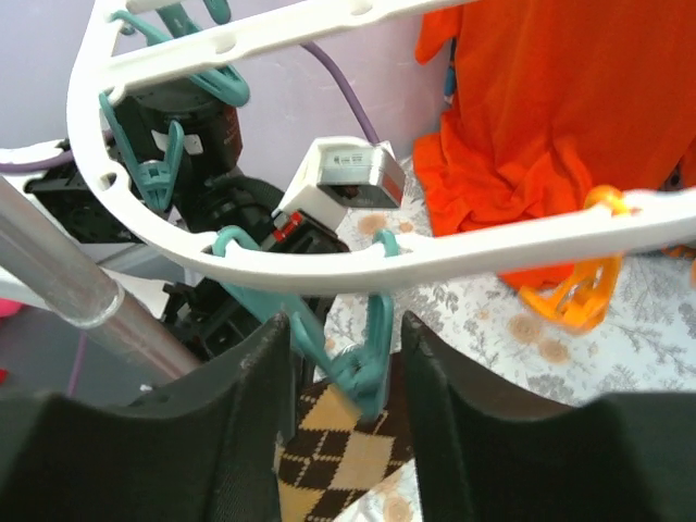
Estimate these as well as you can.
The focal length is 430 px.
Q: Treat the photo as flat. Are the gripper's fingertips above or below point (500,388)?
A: Above
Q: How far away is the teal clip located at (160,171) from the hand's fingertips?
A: 6.4 inches
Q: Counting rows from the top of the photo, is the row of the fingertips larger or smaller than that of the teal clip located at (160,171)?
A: Larger
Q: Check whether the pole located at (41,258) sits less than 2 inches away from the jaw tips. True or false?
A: False
